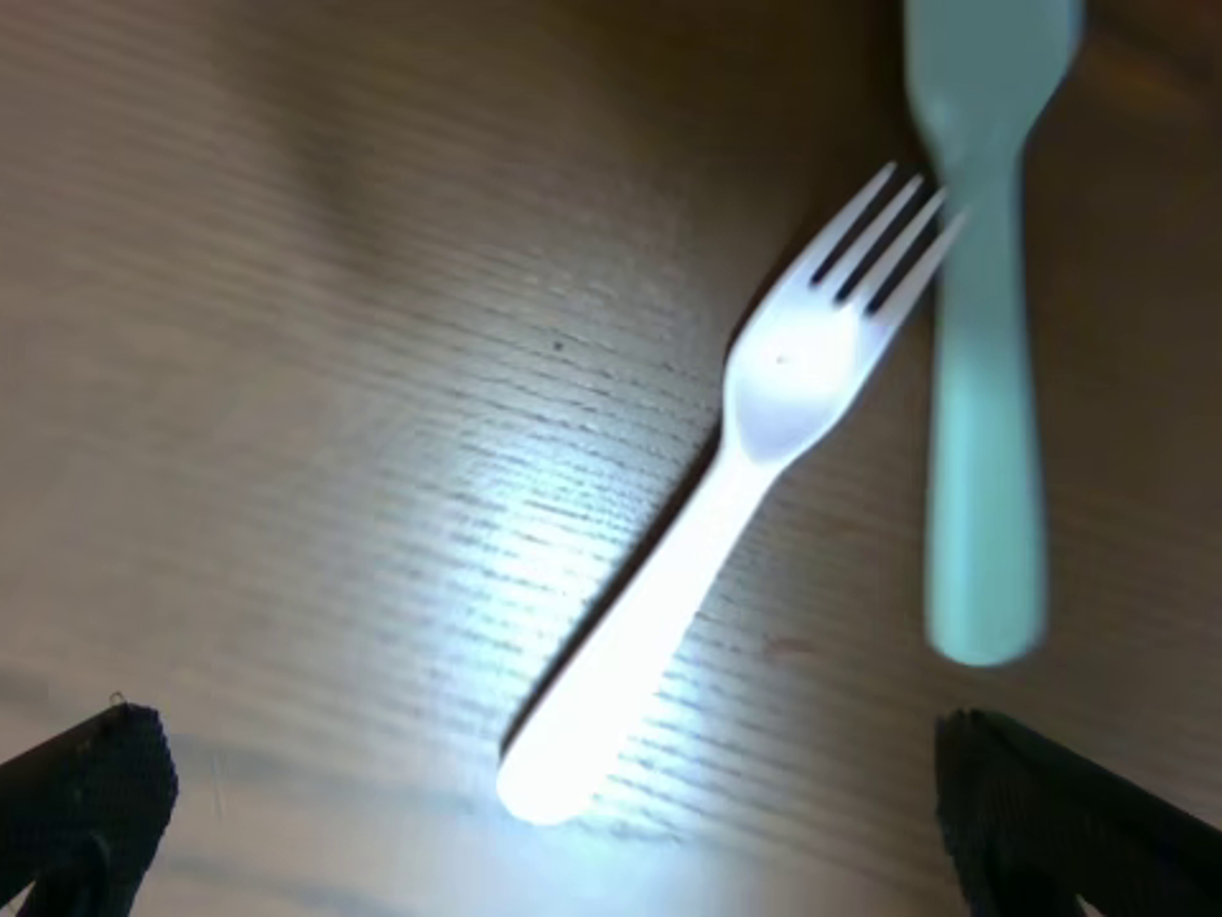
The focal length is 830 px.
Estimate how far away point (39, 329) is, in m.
0.170
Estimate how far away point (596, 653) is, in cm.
18.7
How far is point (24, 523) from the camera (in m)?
0.186
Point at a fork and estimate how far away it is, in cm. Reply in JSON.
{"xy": [818, 334], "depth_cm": 15.9}
